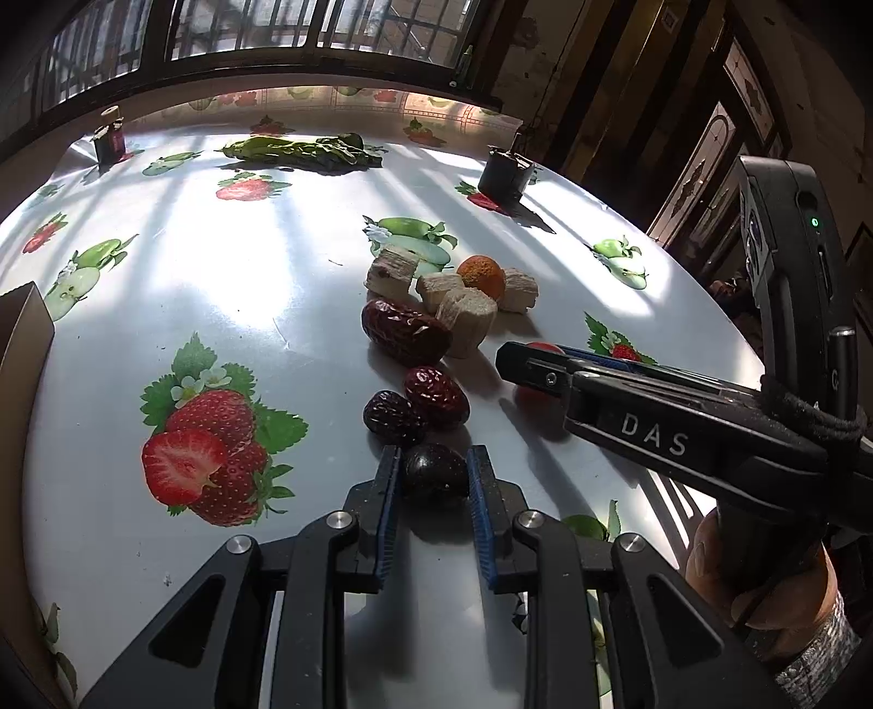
Q: How wide does the hand have to open to take the dark wrinkled date at pixel column 407, row 333?
A: Best guess: 2.4cm.
Q: How long is the dark wrinkled date at pixel column 407, row 333 from one end to the other?
A: Approximately 4.4cm.
Q: What distance separates the dark wrinkled date at pixel column 407, row 333 from the camera?
A: Approximately 14.8cm.
